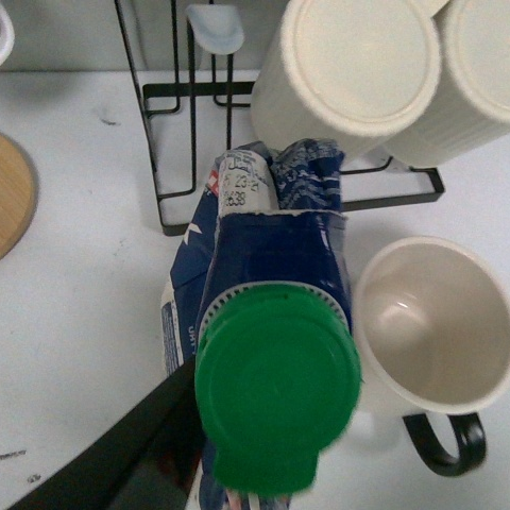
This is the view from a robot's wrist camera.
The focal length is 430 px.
In which direction, leftward or rightward from the camera, would a sideways sweep of the green cap at pixel (276, 398) bring it into contact with the cup at pixel (436, 324)?
Answer:
rightward
Viewing this image upside down (turned, not mirrored), which side of the green cap at pixel (276, 398) is the cup at pixel (436, 324) on, left or right?
Answer:
left
